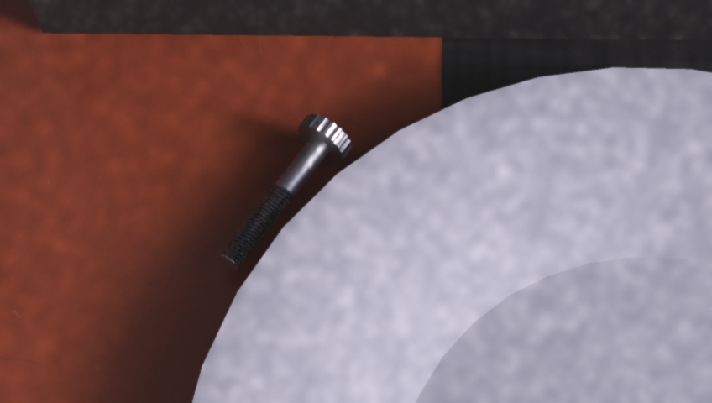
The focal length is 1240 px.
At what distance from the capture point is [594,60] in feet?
1.099

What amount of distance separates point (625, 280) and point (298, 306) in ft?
0.264

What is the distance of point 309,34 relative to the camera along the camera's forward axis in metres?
0.339

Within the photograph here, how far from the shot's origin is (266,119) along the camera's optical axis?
1.078ft

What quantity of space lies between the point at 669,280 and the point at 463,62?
0.265ft

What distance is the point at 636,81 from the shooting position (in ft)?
1.029

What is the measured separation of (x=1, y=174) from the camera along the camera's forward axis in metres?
0.323

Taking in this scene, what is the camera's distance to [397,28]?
1.099 feet

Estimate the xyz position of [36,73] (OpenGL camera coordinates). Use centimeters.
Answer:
(-8.7, 3.5, -33.6)

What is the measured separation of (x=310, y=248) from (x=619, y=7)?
10.5 centimetres

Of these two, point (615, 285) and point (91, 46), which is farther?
point (91, 46)

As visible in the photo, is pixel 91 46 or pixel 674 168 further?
pixel 91 46

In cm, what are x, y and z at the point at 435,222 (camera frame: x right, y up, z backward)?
(1.9, -0.5, -30.2)

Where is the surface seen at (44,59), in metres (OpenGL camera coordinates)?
(-0.085, 0.039, -0.338)

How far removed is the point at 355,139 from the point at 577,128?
58 mm

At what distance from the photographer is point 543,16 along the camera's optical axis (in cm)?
32.9

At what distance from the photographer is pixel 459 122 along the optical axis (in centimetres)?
31.0

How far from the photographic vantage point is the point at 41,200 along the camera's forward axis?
0.319 m

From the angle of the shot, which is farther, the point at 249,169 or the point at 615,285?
the point at 249,169

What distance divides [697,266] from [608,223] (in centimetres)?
2.4

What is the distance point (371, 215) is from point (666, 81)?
0.083 meters
